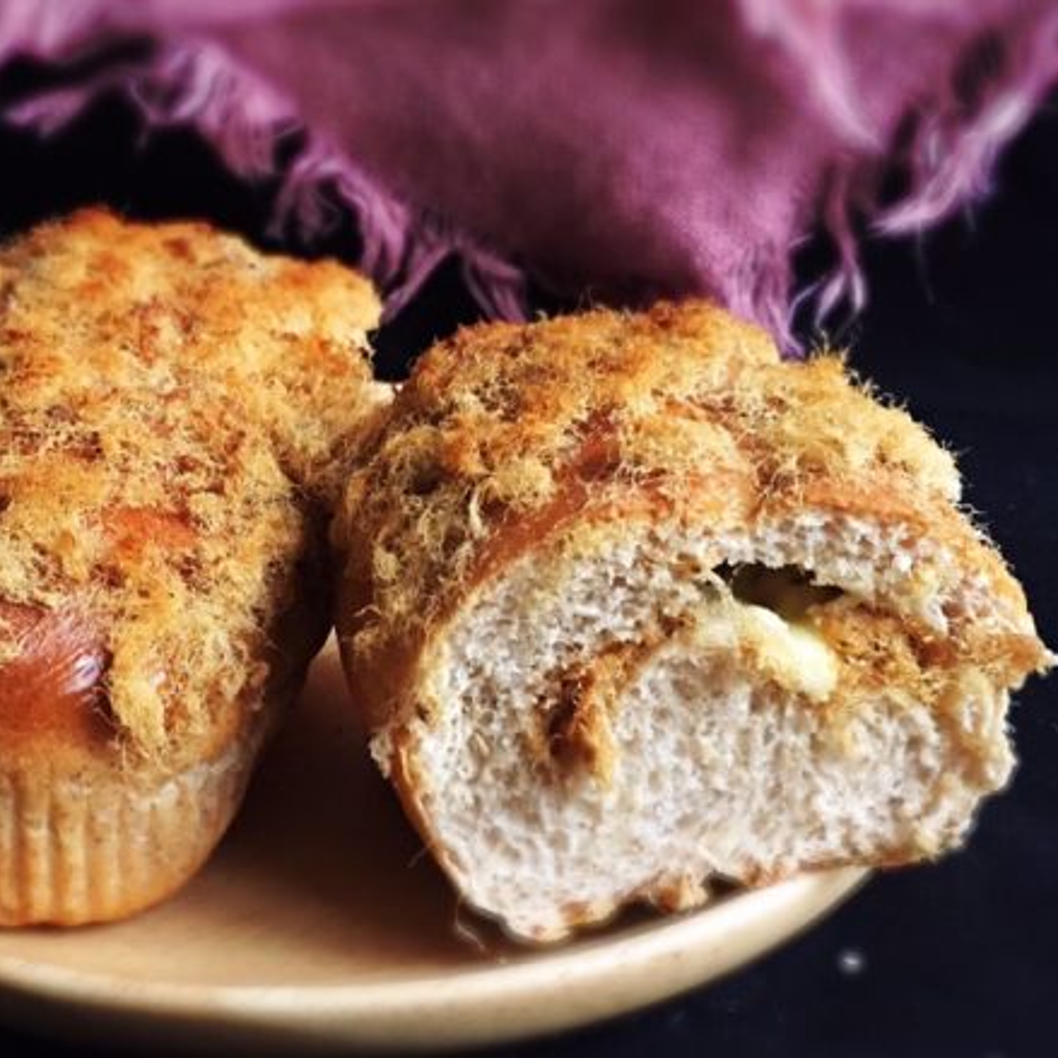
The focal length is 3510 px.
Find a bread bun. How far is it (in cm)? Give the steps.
Position in the image: (666, 615)
Opposite edges: (333, 529), (1006, 702)
Apparent span = √((1006 - 333)² + (702 - 529)²) = 695 px
Actual span ≈ 8.6 cm
Depth = focal length × actual span / apparent span = 3510 × 8.6 / 695 = 43.4 cm
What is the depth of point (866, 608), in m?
0.432
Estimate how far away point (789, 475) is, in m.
0.424
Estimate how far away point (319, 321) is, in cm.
50.1
